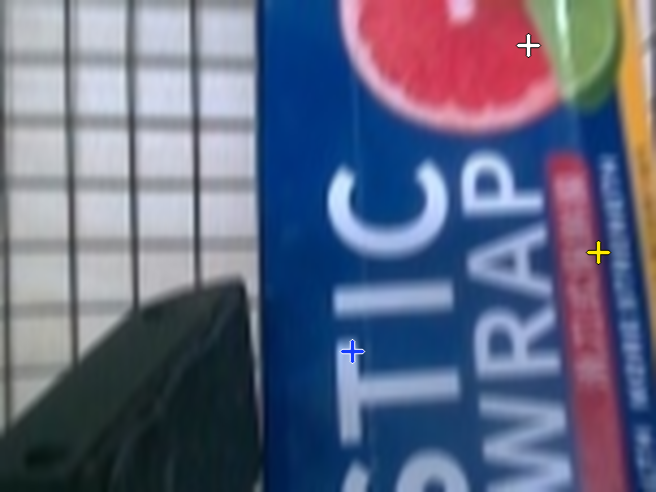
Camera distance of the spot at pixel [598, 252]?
~107 mm
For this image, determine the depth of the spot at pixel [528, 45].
~115 mm
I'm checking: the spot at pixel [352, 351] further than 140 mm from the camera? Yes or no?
no
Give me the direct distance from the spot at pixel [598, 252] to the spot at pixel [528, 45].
~28 mm
